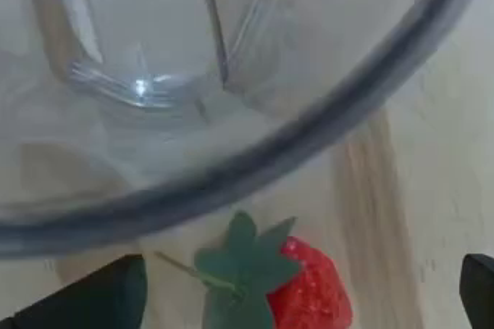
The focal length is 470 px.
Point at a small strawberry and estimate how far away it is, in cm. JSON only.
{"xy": [275, 303], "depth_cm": 12.5}
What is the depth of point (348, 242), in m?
0.14
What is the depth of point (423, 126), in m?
0.14
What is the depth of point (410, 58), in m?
0.13
